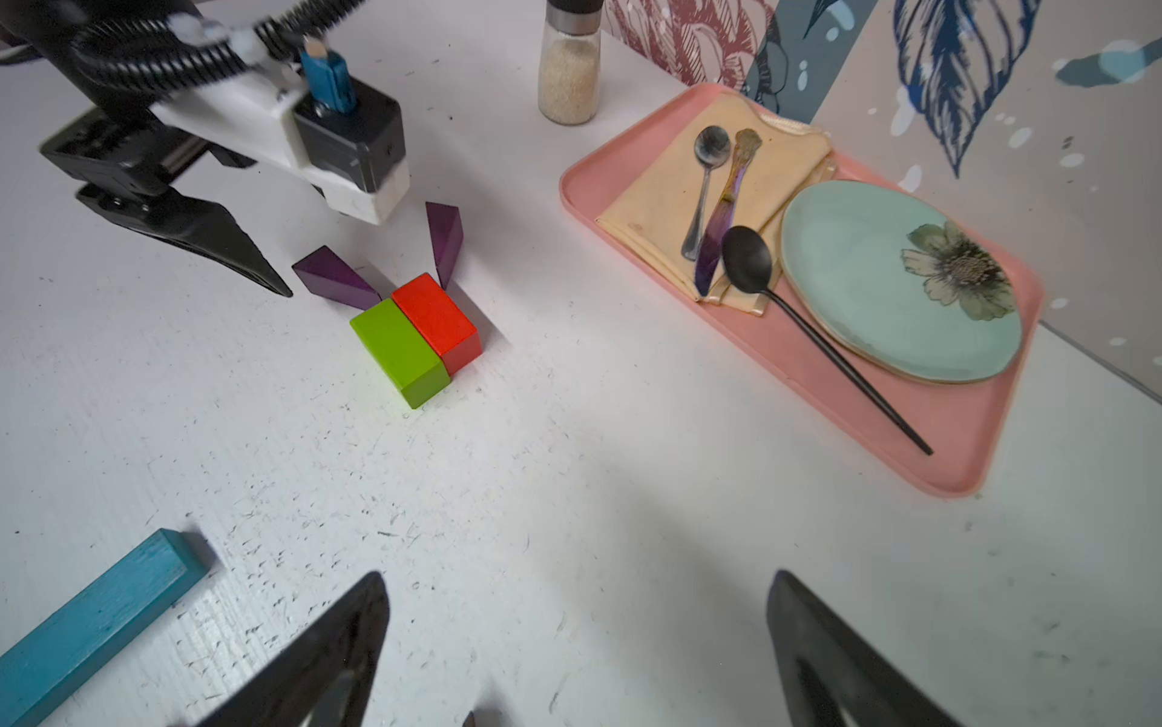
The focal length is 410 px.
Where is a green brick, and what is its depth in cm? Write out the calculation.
Pixel: (413, 367)
Endpoints: (369, 309), (434, 394)
Size in pixels = √((434 - 369)² + (394 - 309)²) = 107 px
Physical size ≈ 6.6 cm
Depth = focal length × physical size / size in pixels = 410 × 6.6 / 107 = 25.3 cm
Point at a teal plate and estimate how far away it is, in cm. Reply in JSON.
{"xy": [893, 278], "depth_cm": 35.2}
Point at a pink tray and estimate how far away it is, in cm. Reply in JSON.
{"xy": [954, 415], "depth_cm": 30.2}
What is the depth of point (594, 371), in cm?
29.5
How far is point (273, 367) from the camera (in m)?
0.272
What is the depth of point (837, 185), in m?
0.379
